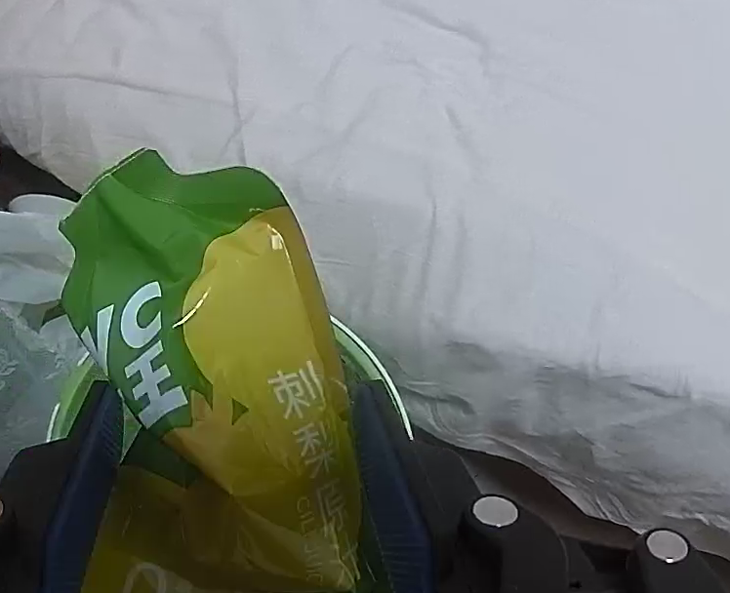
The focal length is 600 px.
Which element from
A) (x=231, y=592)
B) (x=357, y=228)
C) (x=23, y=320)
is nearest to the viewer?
(x=231, y=592)

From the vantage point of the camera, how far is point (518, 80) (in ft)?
1.568

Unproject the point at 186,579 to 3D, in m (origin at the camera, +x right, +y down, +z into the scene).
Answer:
(-0.032, 0.056, 0.105)

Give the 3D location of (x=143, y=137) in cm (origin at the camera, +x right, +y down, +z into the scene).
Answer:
(-19.4, -14.2, 49.5)

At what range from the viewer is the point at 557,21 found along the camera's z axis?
0.492 metres

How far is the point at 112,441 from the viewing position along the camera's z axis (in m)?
0.098

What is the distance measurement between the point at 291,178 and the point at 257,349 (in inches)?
14.87

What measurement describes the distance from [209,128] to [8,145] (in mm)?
262

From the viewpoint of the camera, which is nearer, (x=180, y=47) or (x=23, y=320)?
(x=23, y=320)

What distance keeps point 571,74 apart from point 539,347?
0.774 ft

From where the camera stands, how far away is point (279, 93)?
487 mm

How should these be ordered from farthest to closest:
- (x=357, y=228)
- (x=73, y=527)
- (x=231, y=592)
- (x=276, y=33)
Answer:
1. (x=276, y=33)
2. (x=357, y=228)
3. (x=231, y=592)
4. (x=73, y=527)

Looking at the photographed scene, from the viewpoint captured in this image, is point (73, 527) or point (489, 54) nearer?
point (73, 527)

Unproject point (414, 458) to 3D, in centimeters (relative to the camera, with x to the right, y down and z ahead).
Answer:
(0.9, 2.6, 9.5)

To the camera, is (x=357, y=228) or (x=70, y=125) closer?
(x=357, y=228)

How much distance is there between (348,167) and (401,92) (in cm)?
8.3

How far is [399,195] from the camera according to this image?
0.455 meters

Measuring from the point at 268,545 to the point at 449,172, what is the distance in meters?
0.391

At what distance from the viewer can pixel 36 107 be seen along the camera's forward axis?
52.1cm

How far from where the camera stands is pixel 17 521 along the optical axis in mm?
68

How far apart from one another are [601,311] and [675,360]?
0.070 metres

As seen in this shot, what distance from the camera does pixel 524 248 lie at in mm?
436

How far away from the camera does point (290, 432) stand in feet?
0.339
